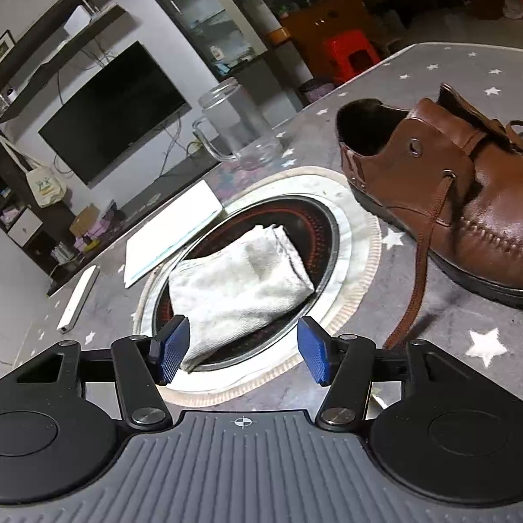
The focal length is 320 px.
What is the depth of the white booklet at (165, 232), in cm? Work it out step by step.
Actual span ≈ 19.2 cm
Edge pixels: (124, 265), (214, 194)
Span in the image = √((214 − 124)² + (265 − 194)²) = 115 px
Distance from the camera = focal length × actual span / span in the image = 320 × 19.2 / 115 = 53.4 cm
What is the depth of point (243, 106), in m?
0.46
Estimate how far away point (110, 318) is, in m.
0.42
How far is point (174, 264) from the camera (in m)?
0.43
